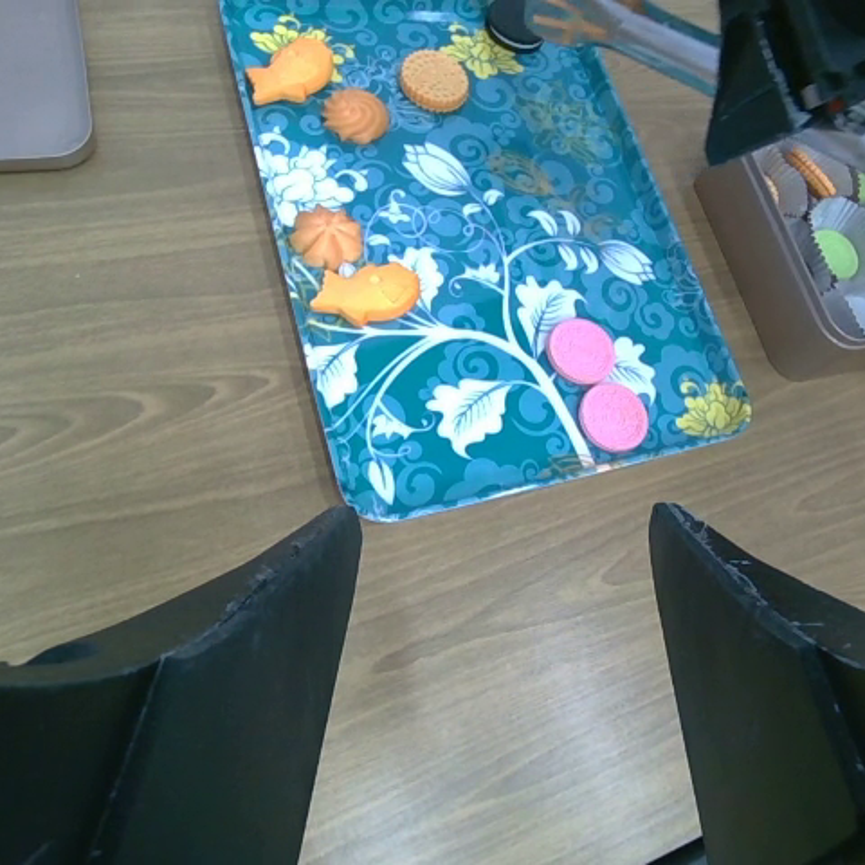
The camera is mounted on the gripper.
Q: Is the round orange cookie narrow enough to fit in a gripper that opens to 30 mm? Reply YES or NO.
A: NO
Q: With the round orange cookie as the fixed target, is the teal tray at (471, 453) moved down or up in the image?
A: up
